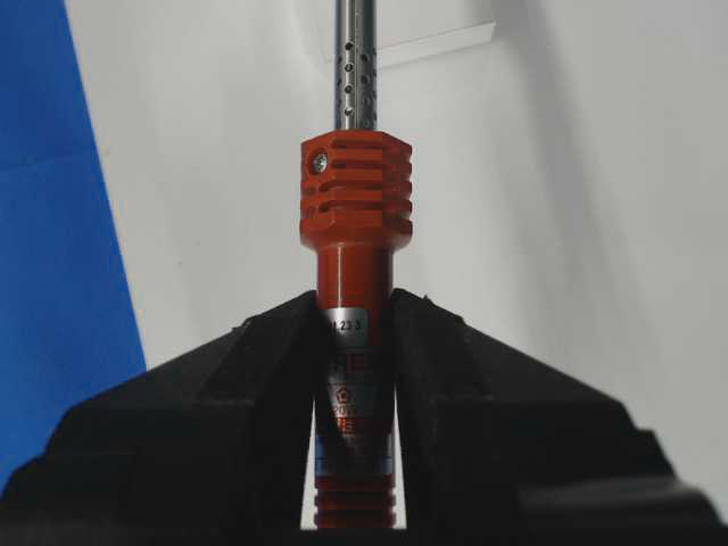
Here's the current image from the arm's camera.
How far is the point at (546, 289) from the point at (116, 299), in millimetres?
147 millimetres
What's the distance to the point at (537, 347) from the camera position, in millimetres?
239 millimetres
What is the distance between the camera and the point at (101, 171), in millimetres?
255 millimetres
